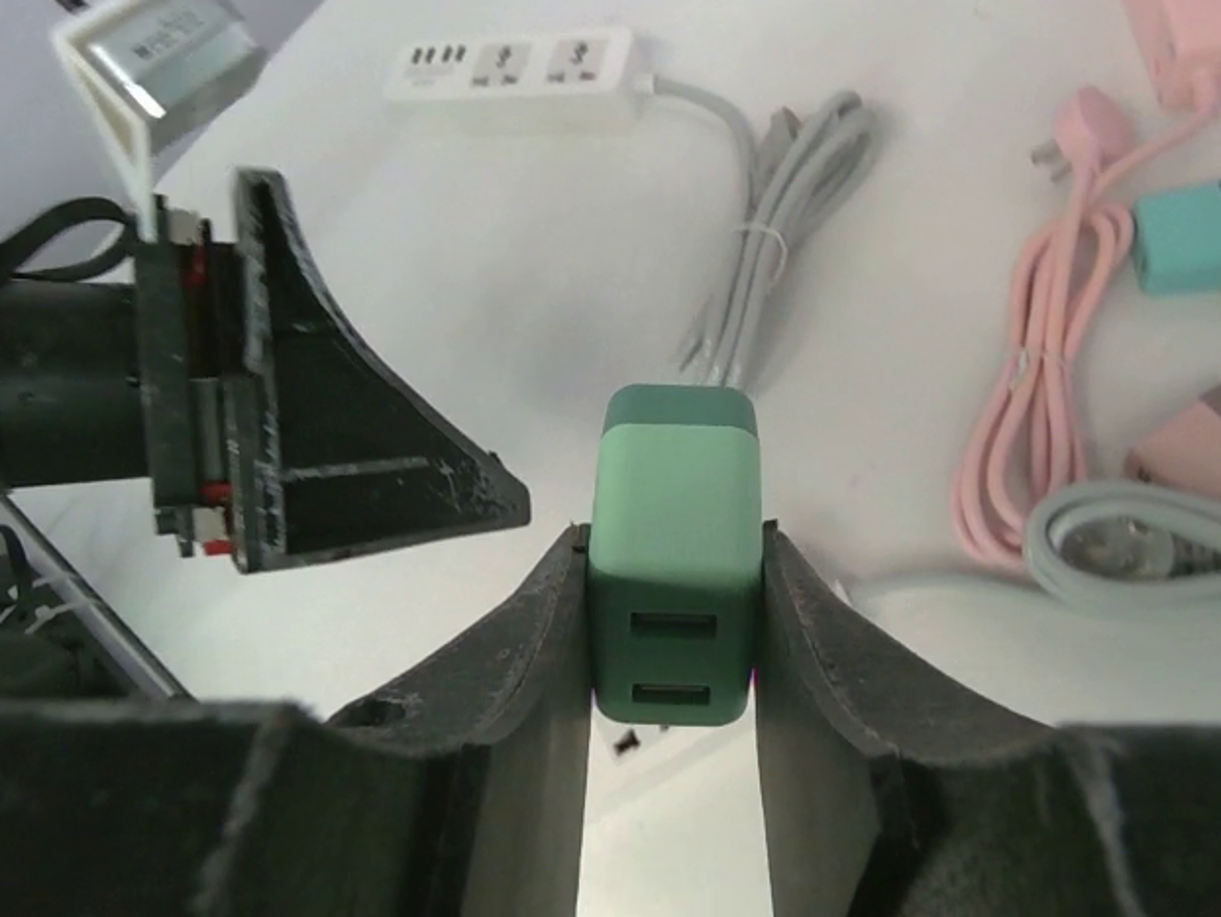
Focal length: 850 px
Input: Suppose a laser rangefinder on the camera measures both. Which reflection returns sooner, the green plug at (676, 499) or the white power strip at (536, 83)? Format: JSON
Output: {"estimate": "the green plug"}
Input: If only a small saucer is free to put one down on, which would fit on it less easily, the green plug or the white power strip? Format: JSON
Output: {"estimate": "the white power strip"}
Input: If someone subtracted the length of the white power strip from the length of the green plug and got a negative number, did they make an error? Format: JSON
Output: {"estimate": "no"}
